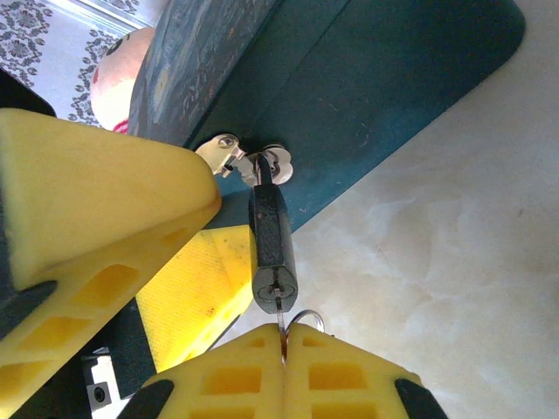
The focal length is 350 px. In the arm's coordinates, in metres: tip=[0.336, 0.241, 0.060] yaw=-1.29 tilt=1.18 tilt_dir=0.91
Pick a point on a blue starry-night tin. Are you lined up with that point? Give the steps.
Blue starry-night tin: at (367, 78)
Going straight down, the gripper lands at: (281, 342)
Offset right in the picture ≈ 0.033 m
Offset up in the picture ≈ 0.072 m
Picture right, in the arm's axes = (cos(yaw), sin(yaw)) = (cos(-1.29), sin(-1.29)) = (0.277, -0.961)
Picture up, in the arm's axes = (-sin(yaw), cos(yaw)) = (0.961, 0.277)
Move = offset right × picture right + offset up × picture up = 0.033 × (0.277, -0.961) + 0.072 × (0.961, 0.277) = (0.078, -0.012) m
Target = tip + move = (0.336, 0.241) + (0.078, -0.012) = (0.414, 0.229) m
Distance to move = √(0.078² + (-0.012)²) = 0.079 m
Lined up (within 0.02 m)? 0.079 ≥ 0.02, so no
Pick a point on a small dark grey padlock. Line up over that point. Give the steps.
Small dark grey padlock: at (269, 236)
Going straight down, the gripper lands at: (281, 342)
Offset right in the picture ≈ 0.010 m (as if seen from straight overhead; perspective puts the point's pixel left of the landing spot)
Offset up in the picture ≈ 0.026 m
Picture right, in the arm's axes = (cos(yaw), sin(yaw)) = (cos(-1.29), sin(-1.29)) = (0.277, -0.961)
Picture up, in the arm's axes = (-sin(yaw), cos(yaw)) = (0.961, 0.277)
Move = offset right × picture right + offset up × picture up = 0.010 × (0.277, -0.961) + 0.026 × (0.961, 0.277) = (0.028, -0.002) m
Target = tip + move = (0.336, 0.241) + (0.028, -0.002) = (0.364, 0.239) m
Distance to move = √(0.028² + (-0.002)²) = 0.028 m
Lined up before moving (within 0.02 m)? 0.028 ≥ 0.02, so no
